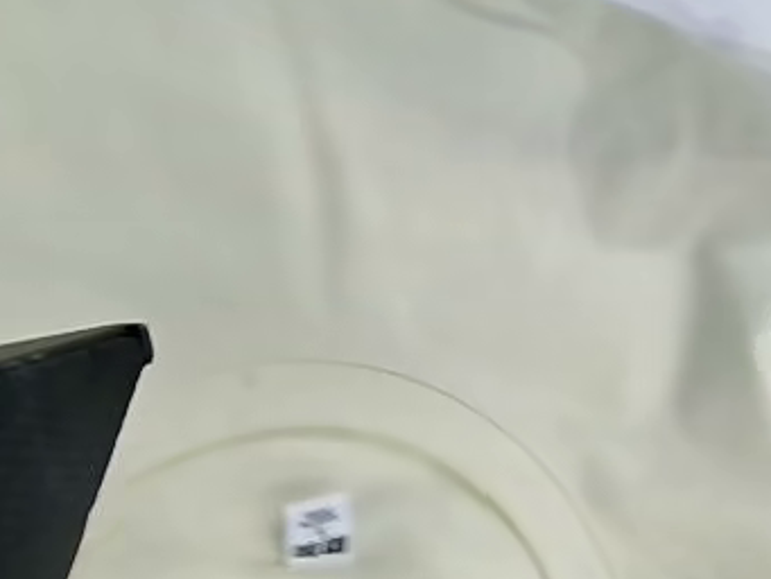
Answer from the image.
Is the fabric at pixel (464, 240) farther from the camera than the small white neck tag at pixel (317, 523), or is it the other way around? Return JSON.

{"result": "fabric"}

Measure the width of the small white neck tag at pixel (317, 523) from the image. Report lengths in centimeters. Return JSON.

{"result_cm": 1.6}

